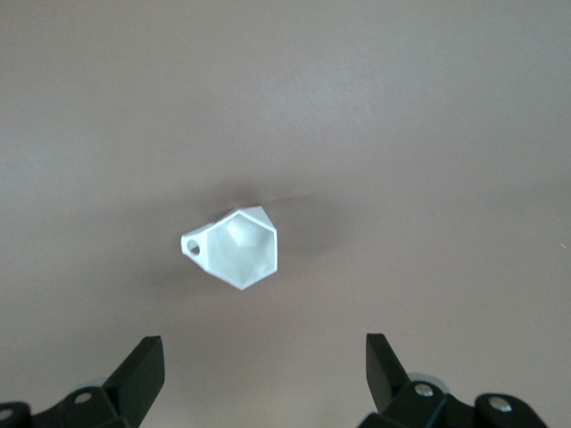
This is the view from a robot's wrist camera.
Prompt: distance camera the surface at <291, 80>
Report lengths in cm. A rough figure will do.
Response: 42

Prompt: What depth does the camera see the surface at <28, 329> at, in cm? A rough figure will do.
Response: 49

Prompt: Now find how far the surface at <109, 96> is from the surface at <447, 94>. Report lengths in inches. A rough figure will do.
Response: 16

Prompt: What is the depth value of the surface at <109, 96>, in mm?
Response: 425

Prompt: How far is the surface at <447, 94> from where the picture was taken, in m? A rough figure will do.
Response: 0.42

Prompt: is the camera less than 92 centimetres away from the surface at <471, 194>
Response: Yes.

